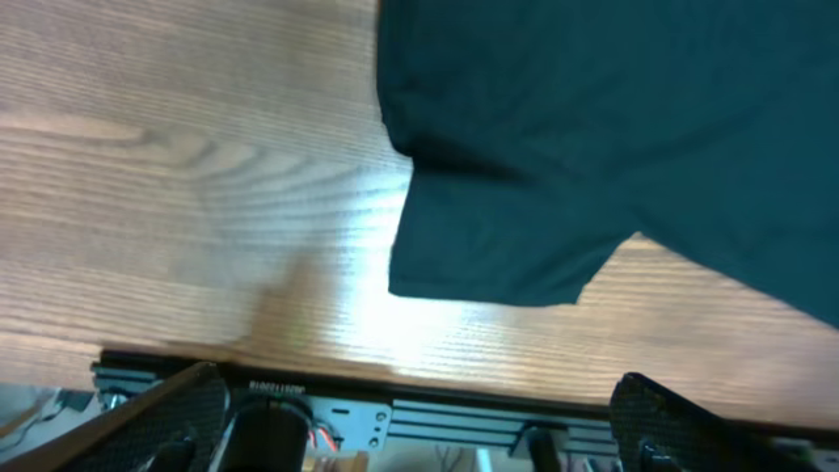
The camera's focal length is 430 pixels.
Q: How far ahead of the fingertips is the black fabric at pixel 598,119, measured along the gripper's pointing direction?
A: Roughly 20 centimetres
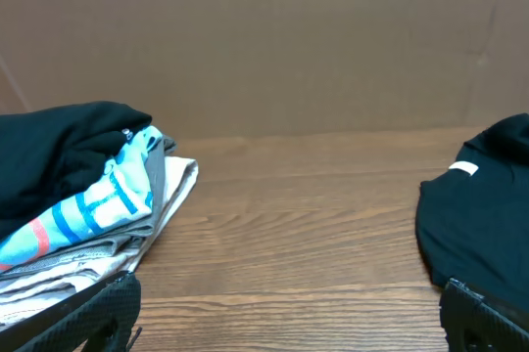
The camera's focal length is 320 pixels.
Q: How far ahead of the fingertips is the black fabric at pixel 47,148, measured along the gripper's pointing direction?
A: Roughly 23 centimetres
